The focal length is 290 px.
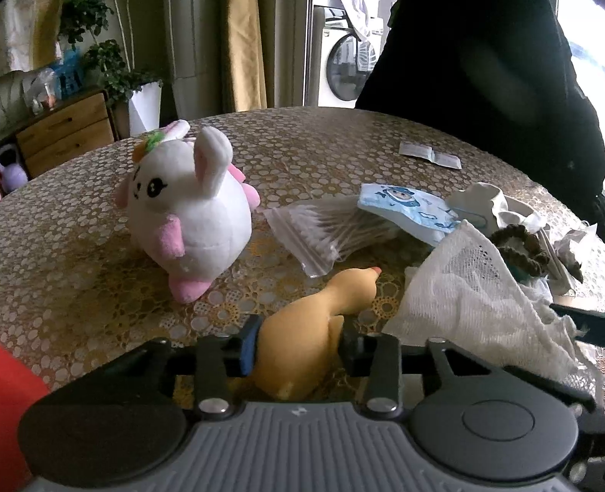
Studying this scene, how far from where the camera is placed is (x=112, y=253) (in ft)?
0.699

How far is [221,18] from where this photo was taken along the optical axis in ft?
3.446

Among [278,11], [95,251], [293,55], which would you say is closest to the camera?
[95,251]

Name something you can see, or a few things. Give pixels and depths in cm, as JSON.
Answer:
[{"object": "yellow rubber duck", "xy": [320, 315], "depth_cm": 12.7}, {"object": "white bunny plush", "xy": [185, 211], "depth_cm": 14.6}, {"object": "table", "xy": [320, 143], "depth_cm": 38.0}]

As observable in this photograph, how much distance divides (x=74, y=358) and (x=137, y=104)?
1453 millimetres

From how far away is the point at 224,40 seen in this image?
111.1cm

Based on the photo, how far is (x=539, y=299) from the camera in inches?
5.43

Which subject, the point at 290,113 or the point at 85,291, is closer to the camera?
the point at 85,291

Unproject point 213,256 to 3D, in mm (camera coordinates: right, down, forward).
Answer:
(-53, 6, 164)

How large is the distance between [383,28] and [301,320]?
2.145 metres

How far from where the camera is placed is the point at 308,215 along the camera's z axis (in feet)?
0.744

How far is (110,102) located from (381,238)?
1.479 metres

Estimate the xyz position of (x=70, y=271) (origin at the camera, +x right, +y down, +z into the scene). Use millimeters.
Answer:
(-208, 21, 195)

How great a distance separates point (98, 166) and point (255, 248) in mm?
312

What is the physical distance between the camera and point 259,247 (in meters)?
0.226

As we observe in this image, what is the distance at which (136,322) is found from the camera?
168mm

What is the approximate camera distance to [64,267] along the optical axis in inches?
7.76

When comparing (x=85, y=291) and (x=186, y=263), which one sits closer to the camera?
(x=186, y=263)
